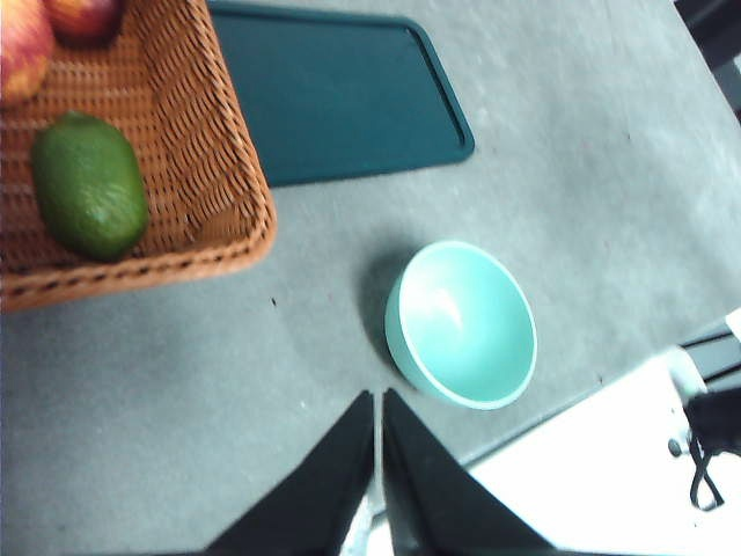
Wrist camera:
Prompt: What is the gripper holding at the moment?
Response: The gripper doesn't appear to be holding anything.

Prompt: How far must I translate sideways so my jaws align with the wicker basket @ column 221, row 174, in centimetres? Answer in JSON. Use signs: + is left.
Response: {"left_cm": 9.8}

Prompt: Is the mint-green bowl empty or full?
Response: Empty

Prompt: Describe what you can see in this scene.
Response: A grey speckled surface holds a brown woven basket with a green avocado-like fruit and some reddish fruit in it. Near the basket are a flat dark teal tray and a mint-green bowl. Black and white parts of what looks like robotic equipment show along the bottom and right edges.

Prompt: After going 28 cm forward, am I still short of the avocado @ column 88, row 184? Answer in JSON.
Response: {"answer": false}

